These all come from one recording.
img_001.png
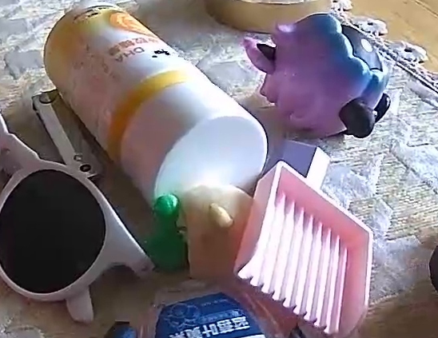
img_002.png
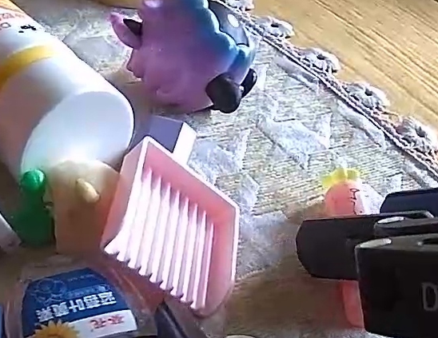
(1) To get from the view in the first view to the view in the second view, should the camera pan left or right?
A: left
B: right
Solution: B
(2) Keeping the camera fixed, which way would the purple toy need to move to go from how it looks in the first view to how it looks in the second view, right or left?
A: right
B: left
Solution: B
